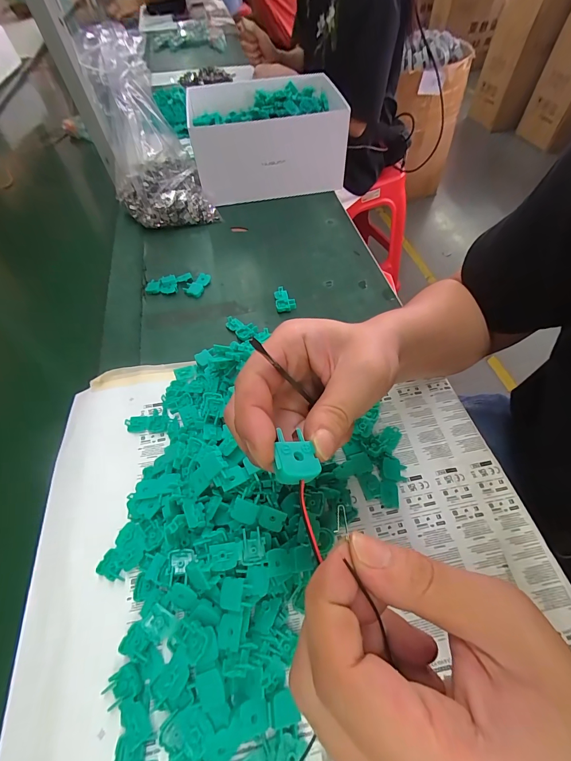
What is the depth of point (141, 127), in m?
0.416
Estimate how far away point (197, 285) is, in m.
0.465
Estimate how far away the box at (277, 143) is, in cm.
60.1
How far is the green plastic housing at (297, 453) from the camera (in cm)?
15.2
